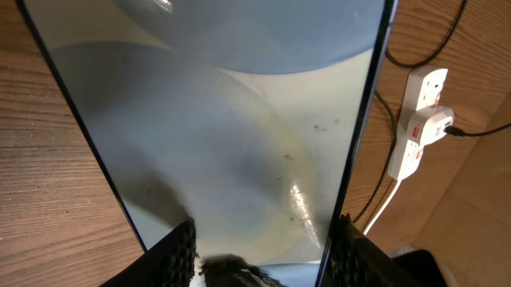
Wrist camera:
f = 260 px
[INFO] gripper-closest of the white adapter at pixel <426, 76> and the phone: the phone
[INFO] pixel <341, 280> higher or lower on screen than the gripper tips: lower
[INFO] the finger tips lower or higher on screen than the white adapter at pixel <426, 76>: lower
